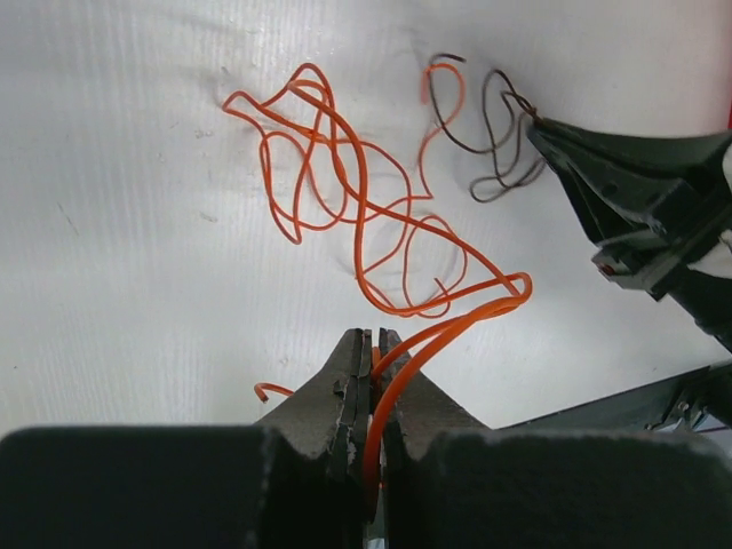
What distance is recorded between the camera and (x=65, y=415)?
25.4 cm

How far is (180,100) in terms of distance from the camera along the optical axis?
0.21m

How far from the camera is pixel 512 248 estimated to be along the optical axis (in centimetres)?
33.9

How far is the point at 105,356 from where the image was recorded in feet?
0.81

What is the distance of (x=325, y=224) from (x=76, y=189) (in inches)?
4.50

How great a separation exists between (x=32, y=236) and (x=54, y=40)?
0.255ft

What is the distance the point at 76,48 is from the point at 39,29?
1.2 centimetres

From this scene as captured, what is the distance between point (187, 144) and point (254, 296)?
0.287 ft

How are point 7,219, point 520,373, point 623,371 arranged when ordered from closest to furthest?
point 7,219 → point 520,373 → point 623,371

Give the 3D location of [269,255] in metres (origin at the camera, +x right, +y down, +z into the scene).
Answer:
(-0.050, -0.010, 0.259)

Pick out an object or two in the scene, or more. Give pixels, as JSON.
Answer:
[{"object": "orange wire", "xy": [440, 332]}]

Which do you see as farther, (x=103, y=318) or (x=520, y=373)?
(x=520, y=373)

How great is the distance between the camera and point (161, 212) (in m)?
0.23

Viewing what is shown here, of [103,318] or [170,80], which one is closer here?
[170,80]

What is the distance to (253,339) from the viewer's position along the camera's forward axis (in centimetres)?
28.1

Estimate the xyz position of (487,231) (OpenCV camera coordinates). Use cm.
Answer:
(7.9, -2.8, 32.1)

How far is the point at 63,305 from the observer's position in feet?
0.74

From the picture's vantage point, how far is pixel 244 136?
224 millimetres
